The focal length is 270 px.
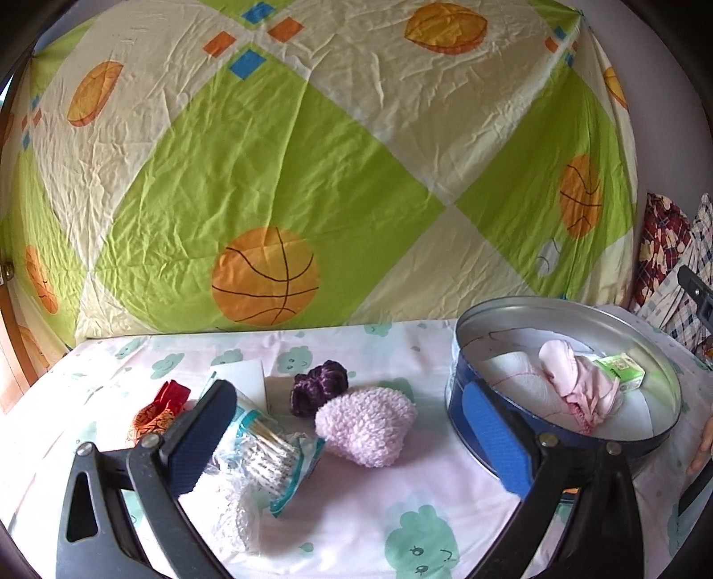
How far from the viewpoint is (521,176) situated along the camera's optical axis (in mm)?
327

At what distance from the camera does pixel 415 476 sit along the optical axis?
0.167 meters

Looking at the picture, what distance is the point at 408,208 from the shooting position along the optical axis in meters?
0.324

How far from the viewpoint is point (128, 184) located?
25.8 centimetres

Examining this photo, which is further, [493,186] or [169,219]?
[493,186]

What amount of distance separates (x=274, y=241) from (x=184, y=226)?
12.6 centimetres

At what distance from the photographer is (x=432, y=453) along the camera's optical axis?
7.33 inches

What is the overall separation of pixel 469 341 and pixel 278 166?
307 millimetres

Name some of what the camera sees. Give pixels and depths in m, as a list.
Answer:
- fluffy pink ball [366,425]: 0.184 m

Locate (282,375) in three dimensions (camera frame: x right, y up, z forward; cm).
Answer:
(-7.6, -8.1, 30.0)

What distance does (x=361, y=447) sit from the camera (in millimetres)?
172

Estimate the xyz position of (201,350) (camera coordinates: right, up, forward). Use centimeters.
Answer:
(-21.5, -6.8, 35.3)

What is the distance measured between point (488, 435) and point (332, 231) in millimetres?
286

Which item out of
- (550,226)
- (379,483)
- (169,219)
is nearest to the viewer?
(379,483)

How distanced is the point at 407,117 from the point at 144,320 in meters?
0.486

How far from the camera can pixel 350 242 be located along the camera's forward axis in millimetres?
336

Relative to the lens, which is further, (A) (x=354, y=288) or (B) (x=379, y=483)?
(A) (x=354, y=288)

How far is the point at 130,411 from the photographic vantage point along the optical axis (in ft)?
0.705
